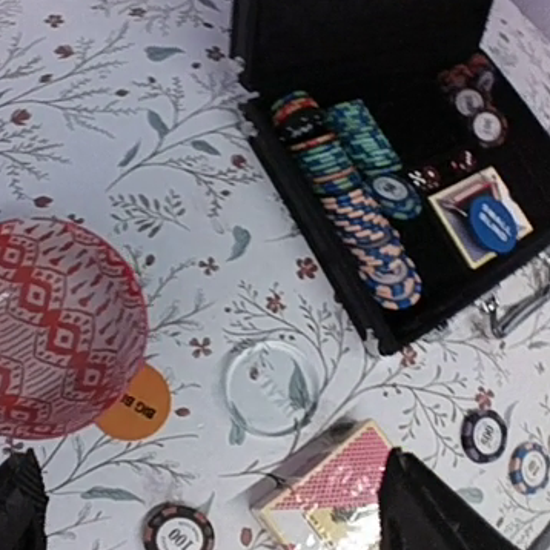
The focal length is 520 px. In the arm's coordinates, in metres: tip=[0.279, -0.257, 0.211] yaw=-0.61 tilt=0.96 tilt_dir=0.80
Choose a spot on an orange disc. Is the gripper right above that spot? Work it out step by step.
Orange disc: at (139, 415)
Going straight down, the gripper lands at: (133, 476)
Gap right in the image ~ 0.002 m
Gap up in the image ~ 0.036 m
Image right, in the arm's axes = (cos(yaw), sin(yaw)) = (cos(-0.61), sin(-0.61)) = (0.820, -0.573)
Image up, in the arm's axes = (-sin(yaw), cos(yaw)) = (0.573, 0.820)
Move = gap right * image right + gap up * image up = 0.002 * (0.820, -0.573) + 0.036 * (0.573, 0.820) = (0.022, 0.028) m
New position = tip + move = (0.279, -0.257) + (0.022, 0.028) = (0.301, -0.229) m
Distance to move = sqrt(0.022**2 + 0.028**2) = 0.036 m
Lined up (within 0.02 m)? 0.036 >= 0.02, so no
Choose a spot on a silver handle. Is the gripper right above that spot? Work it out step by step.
Silver handle: at (503, 324)
Going straight down, the gripper lands at: (133, 476)
Gap right in the image ~ 0.279 m
Gap up in the image ~ 0.097 m
Image right, in the arm's axes = (cos(yaw), sin(yaw)) = (cos(-0.61), sin(-0.61)) = (0.820, -0.573)
Image up, in the arm's axes = (-sin(yaw), cos(yaw)) = (0.573, 0.820)
Move = gap right * image right + gap up * image up = 0.279 * (0.820, -0.573) + 0.097 * (0.573, 0.820) = (0.284, -0.080) m
New position = tip + move = (0.279, -0.257) + (0.284, -0.080) = (0.563, -0.337) m
Distance to move = sqrt(0.284**2 + (-0.080)**2) = 0.295 m
Lined up (within 0.02 m)? 0.295 >= 0.02, so no
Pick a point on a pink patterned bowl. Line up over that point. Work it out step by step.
Pink patterned bowl: at (36, 309)
Going straight down, the gripper lands at: (133, 476)
Gap right in the image ~ -0.062 m
Gap up in the image ~ 0.092 m
Image right, in the arm's axes = (cos(yaw), sin(yaw)) = (cos(-0.61), sin(-0.61)) = (0.820, -0.573)
Image up, in the arm's axes = (-sin(yaw), cos(yaw)) = (0.573, 0.820)
Move = gap right * image right + gap up * image up = -0.062 * (0.820, -0.573) + 0.092 * (0.573, 0.820) = (0.002, 0.111) m
New position = tip + move = (0.279, -0.257) + (0.002, 0.111) = (0.281, -0.146) m
Distance to move = sqrt(0.002**2 + 0.111**2) = 0.111 m
Lined up before the move (within 0.02 m)? 0.111 >= 0.02, so no
